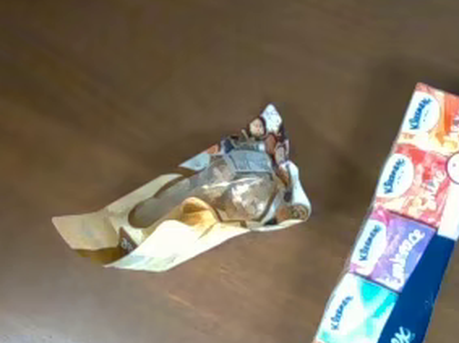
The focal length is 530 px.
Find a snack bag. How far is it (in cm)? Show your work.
Pixel: (231, 194)
Endpoints: (99, 261), (288, 161)
Apparent size = sqrt((288 - 99)^2 + (261 - 161)^2) = 214 px
True size ≈ 17.7 cm
Distance = focal length * true size / apparent size = 530 * 17.7 / 214 = 43.8 cm
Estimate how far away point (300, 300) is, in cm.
44.8
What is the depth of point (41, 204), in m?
0.502
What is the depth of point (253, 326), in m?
0.450
